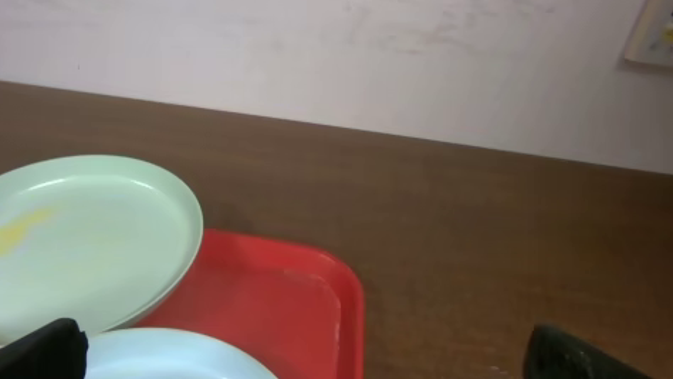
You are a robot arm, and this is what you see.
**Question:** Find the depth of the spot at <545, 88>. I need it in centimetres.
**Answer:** Maybe 60.5 cm.

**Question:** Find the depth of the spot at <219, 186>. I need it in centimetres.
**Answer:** Maybe 45.8 cm.

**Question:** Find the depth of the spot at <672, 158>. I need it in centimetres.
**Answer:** Maybe 65.5 cm.

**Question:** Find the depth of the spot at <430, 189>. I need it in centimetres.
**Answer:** Maybe 52.1 cm.

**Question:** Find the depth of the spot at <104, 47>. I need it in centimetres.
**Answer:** Maybe 57.3 cm.

